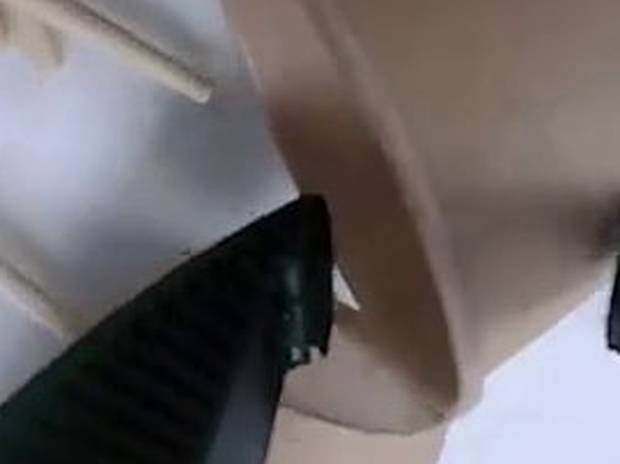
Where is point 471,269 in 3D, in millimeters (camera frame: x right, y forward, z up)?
(19, 123, -5)

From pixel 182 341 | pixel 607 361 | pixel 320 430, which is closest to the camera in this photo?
pixel 182 341

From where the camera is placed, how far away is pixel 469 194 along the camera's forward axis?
11.9cm

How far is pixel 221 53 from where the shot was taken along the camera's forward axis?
17.5 cm

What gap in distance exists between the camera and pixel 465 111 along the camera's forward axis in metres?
0.117

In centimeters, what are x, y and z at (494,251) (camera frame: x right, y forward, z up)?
(2.2, 12.4, -0.2)

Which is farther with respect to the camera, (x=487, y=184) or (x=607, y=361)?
(x=607, y=361)

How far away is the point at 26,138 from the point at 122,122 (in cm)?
1.6

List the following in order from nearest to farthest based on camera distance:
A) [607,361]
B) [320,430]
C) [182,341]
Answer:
[182,341]
[320,430]
[607,361]

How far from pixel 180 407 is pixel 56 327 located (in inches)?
3.75

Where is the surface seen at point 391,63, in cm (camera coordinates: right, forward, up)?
(0.9, 11.4, 1.9)

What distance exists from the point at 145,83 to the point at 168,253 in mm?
32

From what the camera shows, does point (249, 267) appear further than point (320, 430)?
No

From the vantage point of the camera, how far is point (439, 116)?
0.116 metres

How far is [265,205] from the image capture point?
188 millimetres

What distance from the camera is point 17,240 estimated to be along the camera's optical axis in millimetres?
185

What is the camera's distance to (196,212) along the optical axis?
186 mm

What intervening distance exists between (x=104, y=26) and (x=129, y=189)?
29 millimetres

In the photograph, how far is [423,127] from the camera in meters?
0.115

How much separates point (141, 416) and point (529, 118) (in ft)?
0.181

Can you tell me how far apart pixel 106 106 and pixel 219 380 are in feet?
0.277

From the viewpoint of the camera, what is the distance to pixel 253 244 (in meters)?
0.125
